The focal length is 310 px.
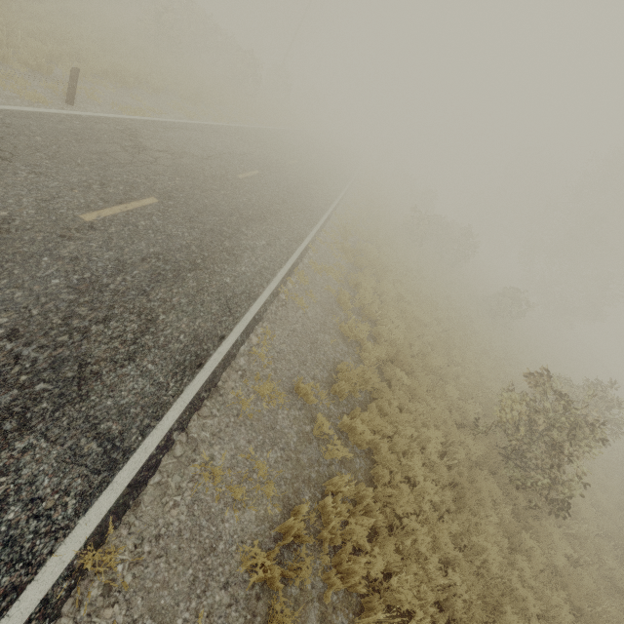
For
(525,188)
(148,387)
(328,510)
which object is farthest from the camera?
(525,188)

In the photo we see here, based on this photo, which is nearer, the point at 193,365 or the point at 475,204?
the point at 193,365

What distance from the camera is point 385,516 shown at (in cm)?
583

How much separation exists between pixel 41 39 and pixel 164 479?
15223 millimetres

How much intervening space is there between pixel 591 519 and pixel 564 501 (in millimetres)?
4041

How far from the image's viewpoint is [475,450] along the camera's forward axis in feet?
27.4

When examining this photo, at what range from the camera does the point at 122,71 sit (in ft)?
40.4

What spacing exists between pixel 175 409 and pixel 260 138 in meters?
18.7

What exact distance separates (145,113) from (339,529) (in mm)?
14200

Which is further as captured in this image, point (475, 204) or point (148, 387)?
point (475, 204)

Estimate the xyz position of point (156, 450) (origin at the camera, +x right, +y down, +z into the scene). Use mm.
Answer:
(-2070, 1849, 4152)

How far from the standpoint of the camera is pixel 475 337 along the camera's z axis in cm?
1616

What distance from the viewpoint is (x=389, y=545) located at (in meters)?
5.09

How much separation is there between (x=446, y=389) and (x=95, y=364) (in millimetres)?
9459

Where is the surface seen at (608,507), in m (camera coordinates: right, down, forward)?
(10.56, 6.95, 11.09)

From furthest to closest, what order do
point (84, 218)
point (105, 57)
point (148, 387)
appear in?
1. point (105, 57)
2. point (84, 218)
3. point (148, 387)

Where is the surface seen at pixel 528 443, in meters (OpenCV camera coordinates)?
(5.94, 3.59, 8.54)

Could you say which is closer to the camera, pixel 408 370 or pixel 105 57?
pixel 408 370

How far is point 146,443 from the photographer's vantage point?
4.12 m

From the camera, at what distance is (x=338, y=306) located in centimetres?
1036
